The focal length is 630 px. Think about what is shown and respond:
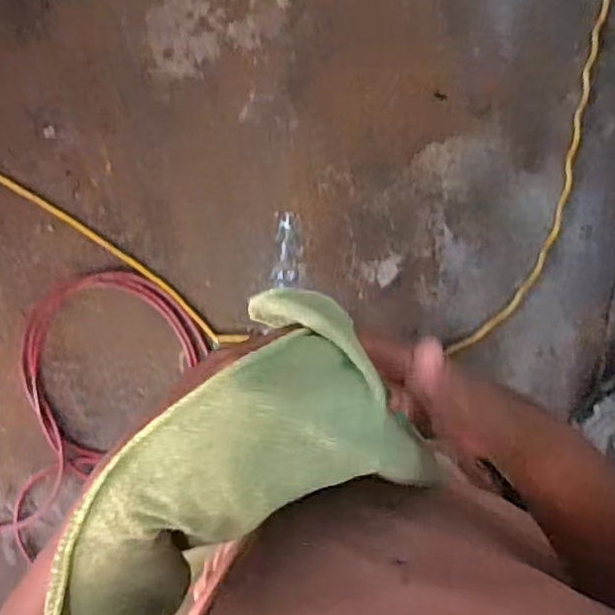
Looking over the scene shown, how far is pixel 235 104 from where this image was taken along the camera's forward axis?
156.8 centimetres

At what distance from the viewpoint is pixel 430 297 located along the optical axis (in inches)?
60.61

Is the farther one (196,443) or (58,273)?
(58,273)

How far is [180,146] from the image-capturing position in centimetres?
157.7

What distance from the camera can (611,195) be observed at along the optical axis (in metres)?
1.554

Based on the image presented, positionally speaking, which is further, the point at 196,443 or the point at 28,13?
the point at 28,13

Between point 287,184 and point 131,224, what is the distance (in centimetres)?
40.4

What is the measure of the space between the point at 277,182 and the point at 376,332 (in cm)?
43.8

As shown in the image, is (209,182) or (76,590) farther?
(209,182)

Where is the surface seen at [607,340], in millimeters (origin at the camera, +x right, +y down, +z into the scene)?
(645, 79, 1470)

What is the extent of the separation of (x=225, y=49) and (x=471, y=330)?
902 millimetres

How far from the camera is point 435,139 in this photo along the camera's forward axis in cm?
156.5

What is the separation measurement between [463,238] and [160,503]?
4.368 feet

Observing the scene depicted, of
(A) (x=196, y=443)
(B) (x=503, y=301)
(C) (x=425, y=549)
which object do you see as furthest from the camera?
(B) (x=503, y=301)

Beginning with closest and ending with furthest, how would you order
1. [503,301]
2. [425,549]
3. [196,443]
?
1. [196,443]
2. [425,549]
3. [503,301]

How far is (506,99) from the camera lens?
158.0 centimetres

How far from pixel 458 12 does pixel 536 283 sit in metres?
0.725

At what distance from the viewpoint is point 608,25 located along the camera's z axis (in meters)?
1.648

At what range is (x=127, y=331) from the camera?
150.3 centimetres

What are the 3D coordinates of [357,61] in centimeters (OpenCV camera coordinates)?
(11.9, -62.9, 171.6)

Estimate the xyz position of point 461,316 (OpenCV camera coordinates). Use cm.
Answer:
(35.4, 2.7, 153.9)

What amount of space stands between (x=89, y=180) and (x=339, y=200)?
0.643m

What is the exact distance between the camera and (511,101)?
62.21 inches
